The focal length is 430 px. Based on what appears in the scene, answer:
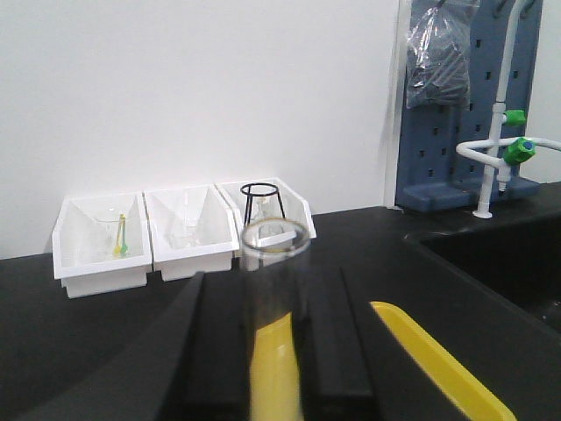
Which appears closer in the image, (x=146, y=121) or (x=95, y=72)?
(x=95, y=72)

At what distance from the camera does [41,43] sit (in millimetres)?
805

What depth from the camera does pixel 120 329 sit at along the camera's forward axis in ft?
2.200

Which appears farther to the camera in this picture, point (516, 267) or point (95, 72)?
point (516, 267)

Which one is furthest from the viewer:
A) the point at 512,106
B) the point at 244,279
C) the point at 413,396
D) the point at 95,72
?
the point at 512,106

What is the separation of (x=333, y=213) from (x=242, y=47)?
470 mm

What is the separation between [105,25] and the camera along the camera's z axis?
83.2cm

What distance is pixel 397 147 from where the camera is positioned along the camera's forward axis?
112.5 cm

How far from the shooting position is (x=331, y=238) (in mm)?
981

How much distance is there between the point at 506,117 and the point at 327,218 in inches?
18.95

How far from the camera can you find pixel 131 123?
90.1 cm

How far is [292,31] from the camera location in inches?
37.68

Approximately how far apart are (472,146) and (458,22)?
299 mm

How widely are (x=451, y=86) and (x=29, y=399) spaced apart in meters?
1.011

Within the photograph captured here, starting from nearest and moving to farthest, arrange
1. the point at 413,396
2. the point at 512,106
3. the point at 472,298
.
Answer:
the point at 413,396 < the point at 472,298 < the point at 512,106

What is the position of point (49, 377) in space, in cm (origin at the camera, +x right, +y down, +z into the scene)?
(-29.2, 24.5, 57.5)

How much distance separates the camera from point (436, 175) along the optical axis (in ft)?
3.869

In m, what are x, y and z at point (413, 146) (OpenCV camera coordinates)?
(0.368, -0.116, 1.124)

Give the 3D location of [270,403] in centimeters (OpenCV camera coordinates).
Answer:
(0.0, 4.2, 8.7)

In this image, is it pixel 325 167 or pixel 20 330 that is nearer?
pixel 20 330

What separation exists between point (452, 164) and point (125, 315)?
0.916 m

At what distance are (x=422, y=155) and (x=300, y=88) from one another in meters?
0.387

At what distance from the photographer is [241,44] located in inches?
36.57
